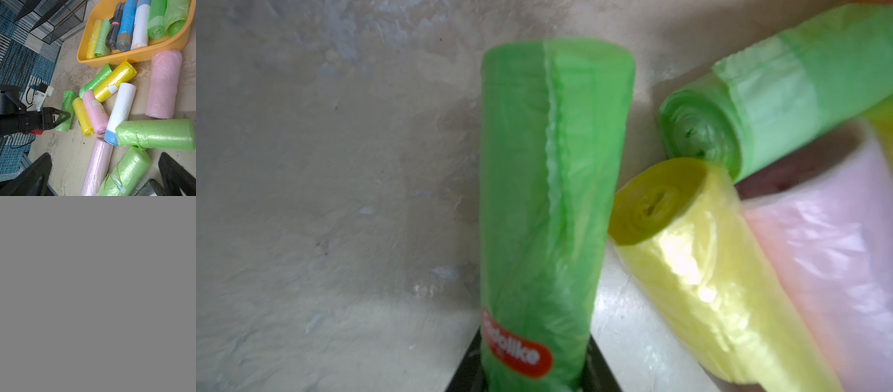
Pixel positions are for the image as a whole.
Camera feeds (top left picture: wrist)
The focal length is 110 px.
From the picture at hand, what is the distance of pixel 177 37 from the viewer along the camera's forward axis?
0.19 metres

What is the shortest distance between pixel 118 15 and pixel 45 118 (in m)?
0.39

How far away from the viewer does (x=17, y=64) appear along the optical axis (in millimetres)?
673

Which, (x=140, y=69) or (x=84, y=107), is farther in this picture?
(x=84, y=107)

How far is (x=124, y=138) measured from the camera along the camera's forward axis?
0.24 metres

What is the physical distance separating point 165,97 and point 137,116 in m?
0.09

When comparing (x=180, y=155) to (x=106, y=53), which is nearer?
(x=180, y=155)

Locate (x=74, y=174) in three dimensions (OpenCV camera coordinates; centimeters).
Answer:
(-7.6, 23.4, 36.9)

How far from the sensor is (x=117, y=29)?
1.171 feet

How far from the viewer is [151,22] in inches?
10.49

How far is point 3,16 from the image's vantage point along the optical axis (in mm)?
627

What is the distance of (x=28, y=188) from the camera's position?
0.07 metres

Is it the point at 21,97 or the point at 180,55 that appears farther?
the point at 21,97

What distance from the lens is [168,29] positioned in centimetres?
24.6

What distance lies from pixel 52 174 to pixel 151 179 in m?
0.40

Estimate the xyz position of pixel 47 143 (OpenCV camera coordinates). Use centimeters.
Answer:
(-24.1, 20.3, 54.8)

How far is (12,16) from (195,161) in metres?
0.96
